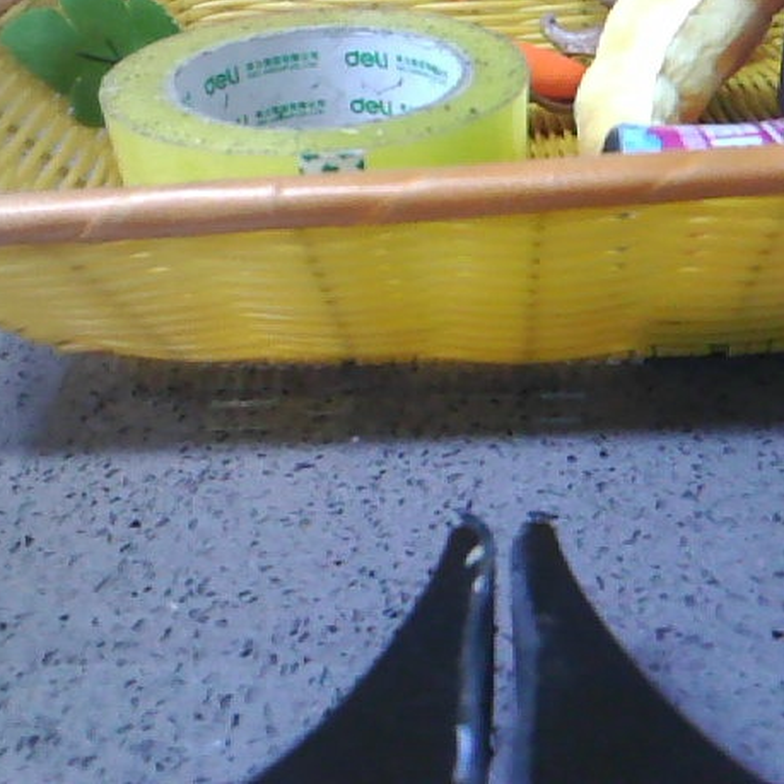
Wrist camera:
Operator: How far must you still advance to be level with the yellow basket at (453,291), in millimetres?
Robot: 66 millimetres along the approach axis.
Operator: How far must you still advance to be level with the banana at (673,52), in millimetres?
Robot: 187 millimetres along the approach axis.
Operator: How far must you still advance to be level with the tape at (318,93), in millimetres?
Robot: 181 millimetres along the approach axis.
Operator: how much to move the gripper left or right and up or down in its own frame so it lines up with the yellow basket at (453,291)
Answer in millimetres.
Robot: It's 8 millimetres left and 24 millimetres up in the gripper's frame.
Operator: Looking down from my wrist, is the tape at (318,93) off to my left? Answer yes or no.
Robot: yes
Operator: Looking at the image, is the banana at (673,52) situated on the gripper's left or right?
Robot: Right, as far as I can tell.
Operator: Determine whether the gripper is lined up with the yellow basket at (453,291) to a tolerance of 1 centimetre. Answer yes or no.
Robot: no
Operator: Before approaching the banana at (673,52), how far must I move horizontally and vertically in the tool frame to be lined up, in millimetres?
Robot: Aligning the claw with the banana at (673,52) in the gripper frame takes 60 millimetres right and 68 millimetres up.
